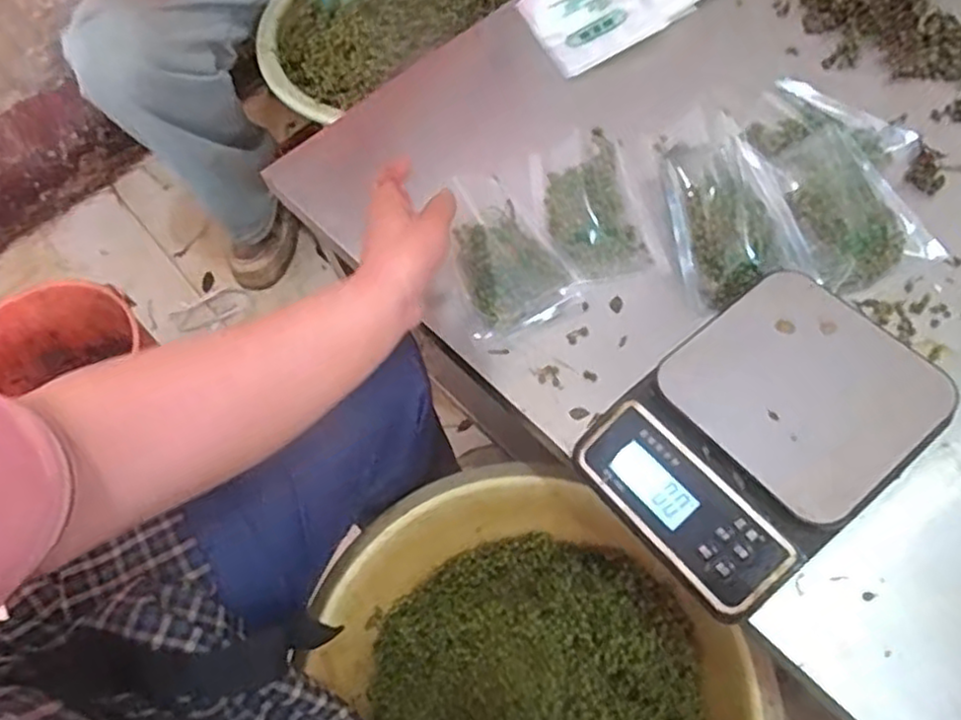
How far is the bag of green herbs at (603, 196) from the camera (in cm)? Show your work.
Endpoints: (573, 133), (633, 272)
True size ≈ 12.7 cm
Apparent size = √((633 - 573)² + (272 - 133)²) = 151 px
Focal length ≈ 710 px
Distance from the camera = focal length · true size / apparent size = 710 · 12.7 / 151 = 59.7 cm
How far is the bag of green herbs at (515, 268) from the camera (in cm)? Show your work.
Endpoints: (456, 177), (520, 329)
True size ≈ 13.3 cm
Apparent size = √((520 - 456)² + (329 - 177)²) = 165 px
Distance from the camera = focal length · true size / apparent size = 710 · 13.3 / 165 = 57.2 cm
